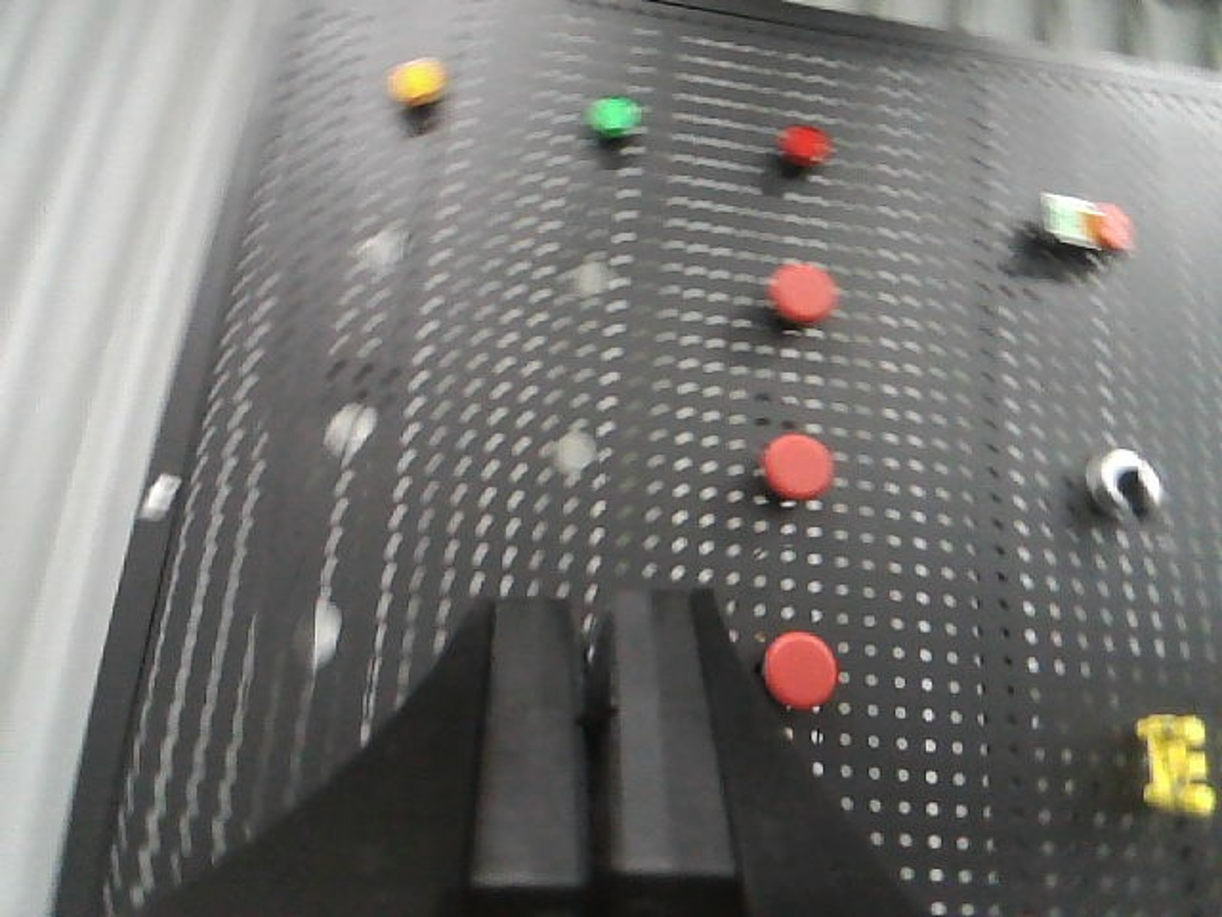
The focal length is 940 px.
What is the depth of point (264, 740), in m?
0.467
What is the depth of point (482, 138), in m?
0.603
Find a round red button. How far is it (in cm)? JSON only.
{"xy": [799, 663], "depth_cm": 48.7}
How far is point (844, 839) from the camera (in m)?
0.073
